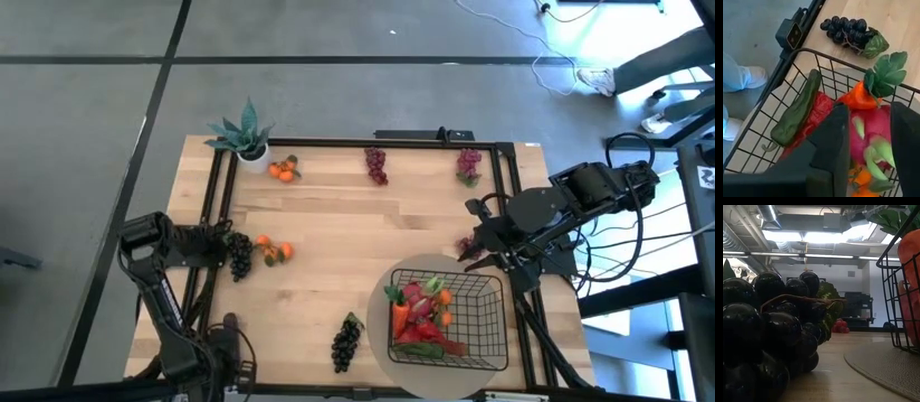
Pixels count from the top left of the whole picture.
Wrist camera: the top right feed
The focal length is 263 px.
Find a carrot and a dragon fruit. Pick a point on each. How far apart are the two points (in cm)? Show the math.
Carrot: pixel (859, 95), depth ≈ 35.1 cm
Dragon fruit: pixel (864, 139), depth ≈ 34.1 cm
Offset across the image ≈ 5.7 cm
Depth offset = 35.1 − 34.1 = 1.0 cm
Distance = √(offset across the image² + depth offset²) = √(5.7² + 1.0²) = 5.8 cm
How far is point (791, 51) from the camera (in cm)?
54.0
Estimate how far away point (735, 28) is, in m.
1.71
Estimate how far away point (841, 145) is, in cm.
6.8
